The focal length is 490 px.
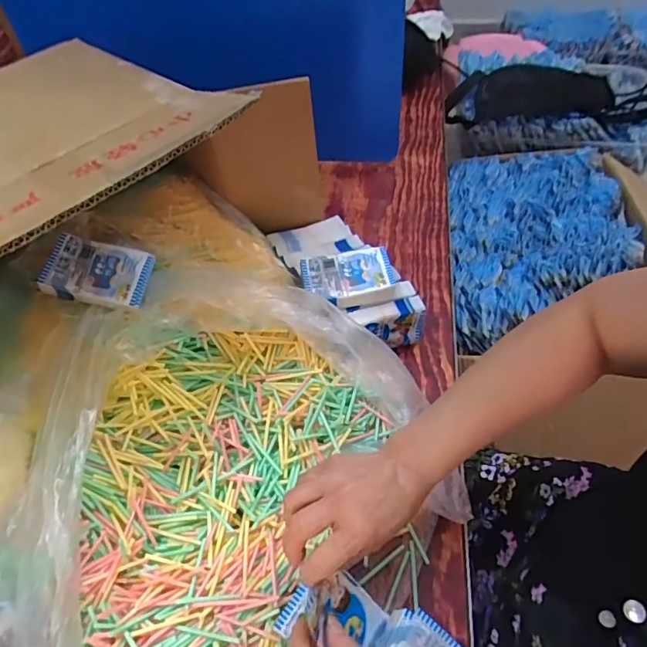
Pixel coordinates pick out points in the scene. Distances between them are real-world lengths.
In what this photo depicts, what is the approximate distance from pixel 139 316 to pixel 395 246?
0.382m

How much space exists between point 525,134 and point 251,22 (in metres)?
0.604

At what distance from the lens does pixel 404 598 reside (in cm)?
45.7

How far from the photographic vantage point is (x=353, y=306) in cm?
57.7

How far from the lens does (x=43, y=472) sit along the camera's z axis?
1.393 ft

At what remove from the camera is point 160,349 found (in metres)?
0.549

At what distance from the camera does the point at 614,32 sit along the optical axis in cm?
206.9

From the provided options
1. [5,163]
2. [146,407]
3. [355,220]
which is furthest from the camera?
[355,220]

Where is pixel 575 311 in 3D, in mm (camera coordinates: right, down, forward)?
(204, -10, 399)

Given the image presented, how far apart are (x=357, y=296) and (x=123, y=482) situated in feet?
1.041

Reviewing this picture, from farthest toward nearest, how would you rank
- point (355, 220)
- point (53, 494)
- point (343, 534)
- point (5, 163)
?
point (355, 220)
point (5, 163)
point (53, 494)
point (343, 534)

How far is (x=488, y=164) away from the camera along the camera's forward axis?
102.4cm

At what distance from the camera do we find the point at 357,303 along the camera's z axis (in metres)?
0.576

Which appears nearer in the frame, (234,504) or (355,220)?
(234,504)

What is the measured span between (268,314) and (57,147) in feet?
0.860

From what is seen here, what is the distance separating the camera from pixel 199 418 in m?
0.544

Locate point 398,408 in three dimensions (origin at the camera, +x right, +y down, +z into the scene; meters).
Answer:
(0.075, 0.085, 0.497)

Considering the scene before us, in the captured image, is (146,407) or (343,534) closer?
(343,534)

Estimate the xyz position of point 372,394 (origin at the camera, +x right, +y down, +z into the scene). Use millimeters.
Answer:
(54, 78, 542)

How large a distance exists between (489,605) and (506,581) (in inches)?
1.13

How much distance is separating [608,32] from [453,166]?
1679mm

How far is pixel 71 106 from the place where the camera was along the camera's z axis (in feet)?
1.787

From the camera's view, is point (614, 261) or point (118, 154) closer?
point (118, 154)
